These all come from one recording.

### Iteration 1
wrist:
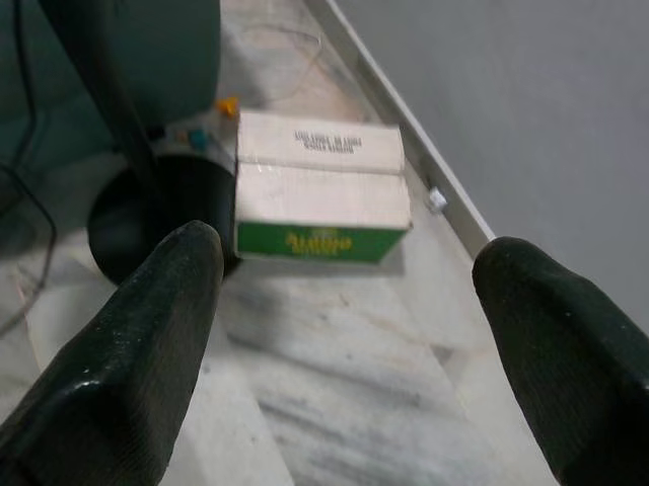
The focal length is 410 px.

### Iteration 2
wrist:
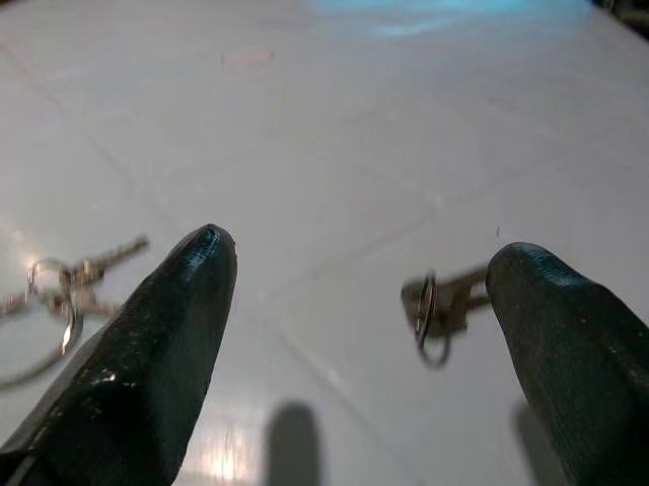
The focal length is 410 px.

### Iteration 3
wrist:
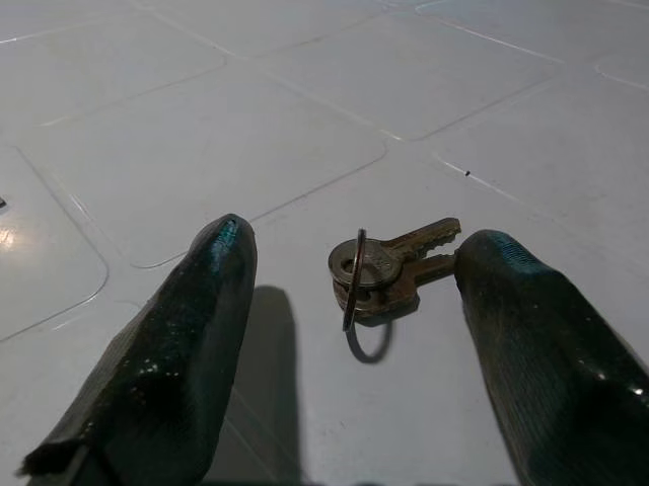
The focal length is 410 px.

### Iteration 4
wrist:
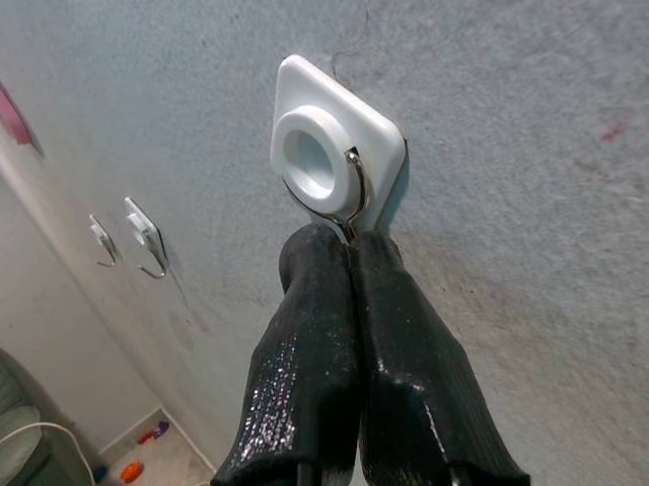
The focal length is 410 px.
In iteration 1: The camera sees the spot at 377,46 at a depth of 80.6 centimeters.
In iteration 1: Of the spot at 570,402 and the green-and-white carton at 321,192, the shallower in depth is the spot at 570,402.
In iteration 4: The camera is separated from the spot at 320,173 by 13.3 centimeters.
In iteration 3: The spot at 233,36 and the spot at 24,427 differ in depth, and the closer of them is the spot at 24,427.
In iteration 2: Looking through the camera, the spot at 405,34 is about 45.0 centimeters away.
